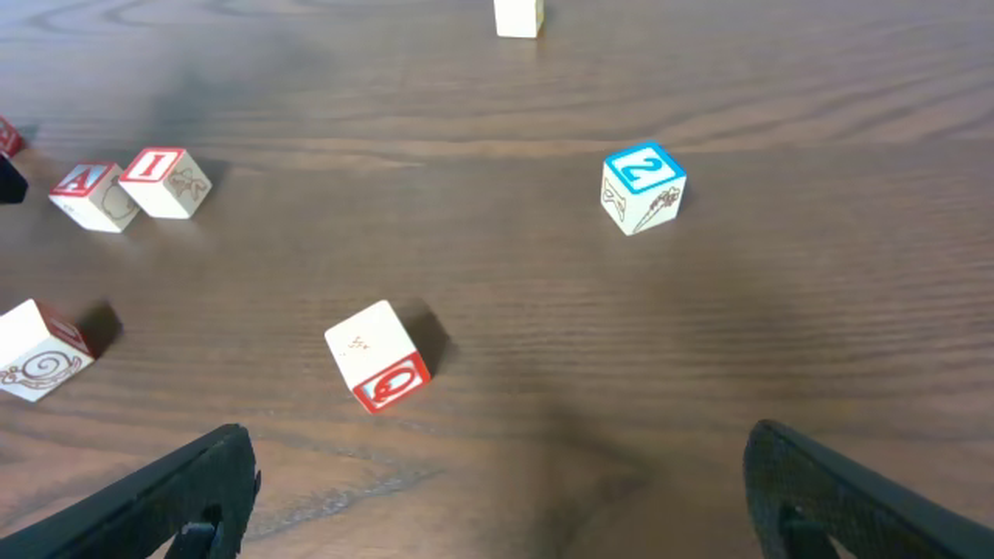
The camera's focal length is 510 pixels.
| the swirl drawing at 50,367 vs the block at 643,184 gripper proximity | block |
